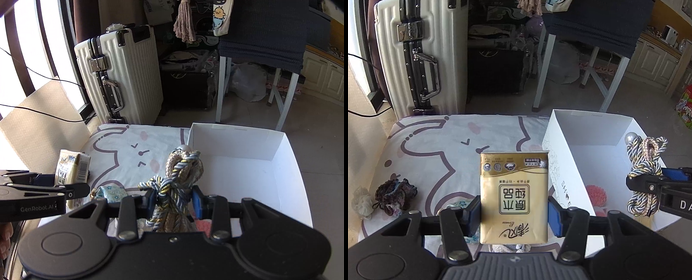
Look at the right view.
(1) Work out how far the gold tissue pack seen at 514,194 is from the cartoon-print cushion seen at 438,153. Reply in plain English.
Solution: approx 14.3 in
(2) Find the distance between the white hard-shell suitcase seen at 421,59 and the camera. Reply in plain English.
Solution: Close to 16.9 in.
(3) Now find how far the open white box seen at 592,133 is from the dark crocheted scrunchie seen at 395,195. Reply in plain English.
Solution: I'd say 18.5 in.
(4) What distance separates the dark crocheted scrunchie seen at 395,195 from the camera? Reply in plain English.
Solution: It's 11.3 in away.
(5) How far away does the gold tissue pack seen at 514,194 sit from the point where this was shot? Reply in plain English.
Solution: About 4.8 in.
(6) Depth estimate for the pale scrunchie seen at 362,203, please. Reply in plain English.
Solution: Somewhere near 11.0 in.
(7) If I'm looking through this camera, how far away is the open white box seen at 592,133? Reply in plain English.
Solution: Roughly 18.3 in.
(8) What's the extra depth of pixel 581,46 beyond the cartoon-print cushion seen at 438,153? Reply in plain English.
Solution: Something like 28.2 in.
